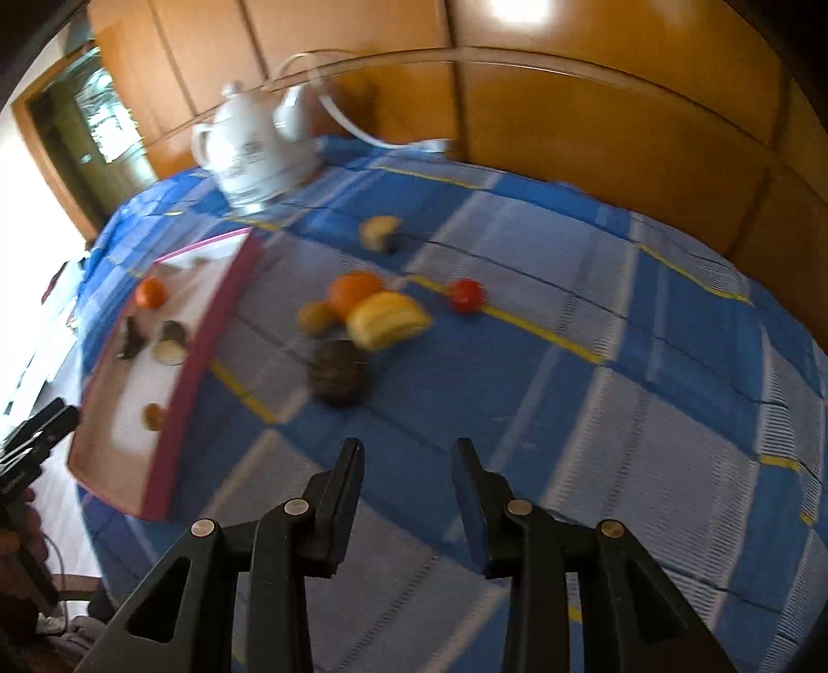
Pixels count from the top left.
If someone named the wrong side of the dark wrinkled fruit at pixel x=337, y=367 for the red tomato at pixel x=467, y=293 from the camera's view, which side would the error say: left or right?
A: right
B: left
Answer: B: left
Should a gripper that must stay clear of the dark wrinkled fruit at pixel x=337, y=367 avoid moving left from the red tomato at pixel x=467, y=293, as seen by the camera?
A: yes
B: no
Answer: A: yes
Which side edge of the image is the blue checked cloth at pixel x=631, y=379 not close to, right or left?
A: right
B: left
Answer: B: left
